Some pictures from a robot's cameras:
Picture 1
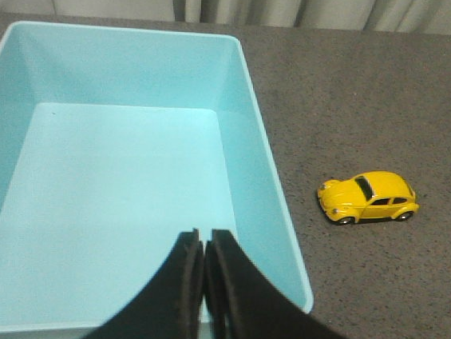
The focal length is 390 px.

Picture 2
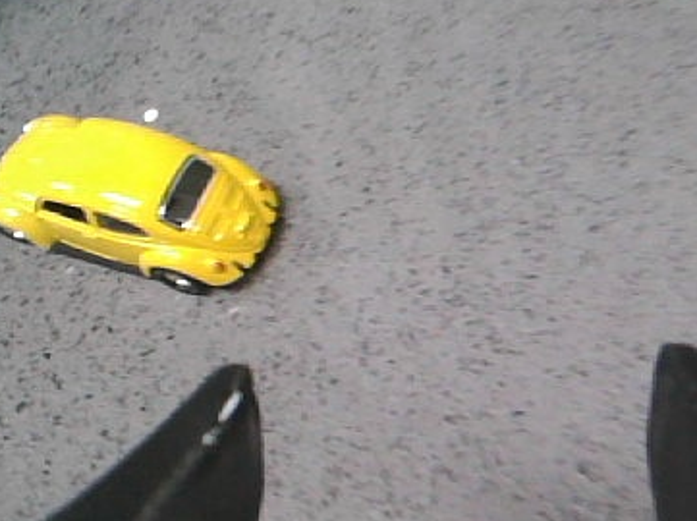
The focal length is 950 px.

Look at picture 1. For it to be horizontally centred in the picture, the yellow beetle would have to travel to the left.
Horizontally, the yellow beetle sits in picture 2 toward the left.
